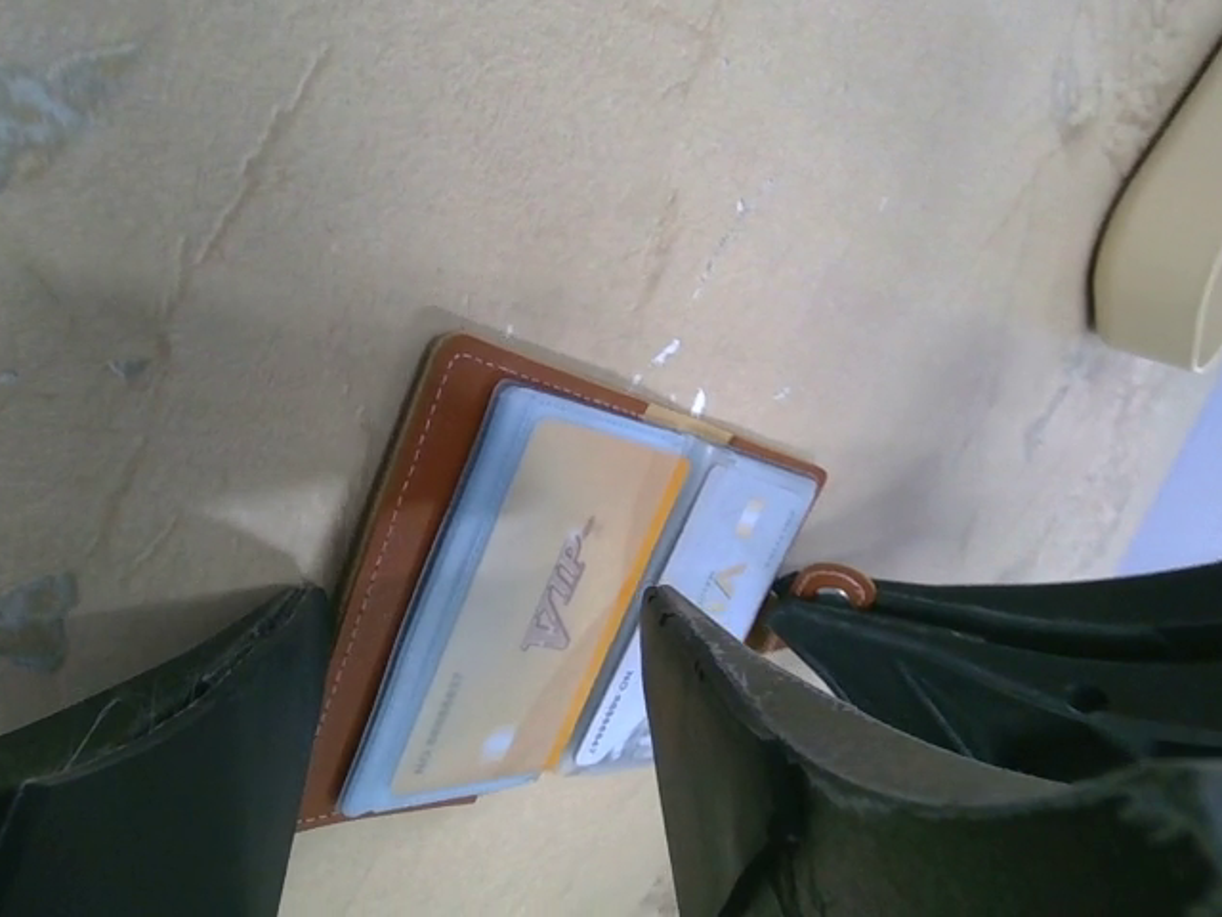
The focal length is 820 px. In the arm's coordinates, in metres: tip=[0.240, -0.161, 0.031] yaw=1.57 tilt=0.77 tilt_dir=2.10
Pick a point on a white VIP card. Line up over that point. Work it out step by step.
White VIP card: at (753, 501)
Where the gripper would land: (441, 573)
Offset right in the picture ≈ 0.098 m
Offset up in the picture ≈ -0.017 m, after correcting for the viewing angle (in raw pixels, the point is above the landing spot)
Picture right, in the arm's axes = (cos(yaw), sin(yaw)) = (cos(1.57), sin(1.57)) = (0.001, 1.000)
Picture up, in the arm's axes = (-sin(yaw), cos(yaw)) = (-1.000, 0.001)
Move = offset right × picture right + offset up × picture up = 0.098 × (0.001, 1.000) + (-0.017) × (-1.000, 0.001) = (0.017, 0.098) m
Goal = tip + move = (0.240, -0.161) + (0.017, 0.098) = (0.257, -0.063) m
Distance to move = √(0.017² + 0.098²) = 0.099 m
Lined up before the move (within 0.02 m)? 0.099 ≥ 0.02, so no
